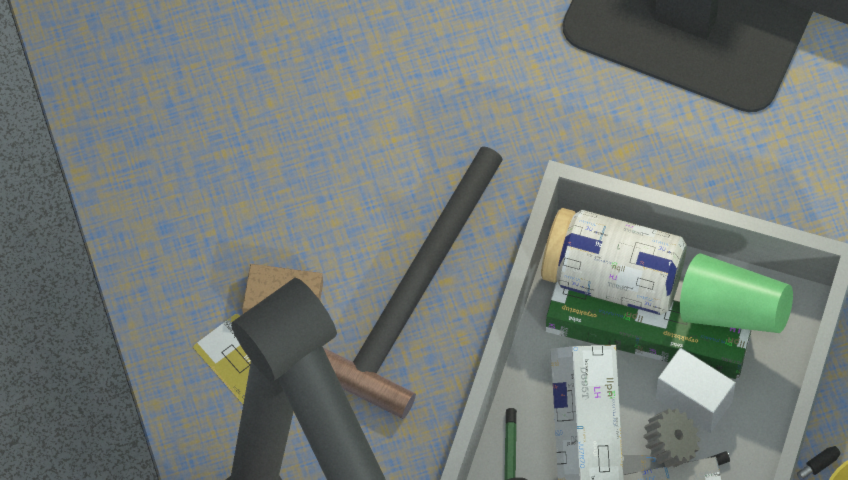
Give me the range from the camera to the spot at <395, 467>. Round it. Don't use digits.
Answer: three hundred thirty-nine centimetres
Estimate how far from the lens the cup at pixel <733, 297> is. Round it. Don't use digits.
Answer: three hundred thirty-four centimetres
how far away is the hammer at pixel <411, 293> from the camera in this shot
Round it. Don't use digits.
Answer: three hundred forty-four centimetres
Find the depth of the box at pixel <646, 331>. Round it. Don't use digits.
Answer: three hundred forty centimetres
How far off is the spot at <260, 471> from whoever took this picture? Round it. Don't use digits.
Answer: three hundred two centimetres
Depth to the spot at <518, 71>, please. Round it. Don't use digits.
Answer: three hundred fifty-six centimetres
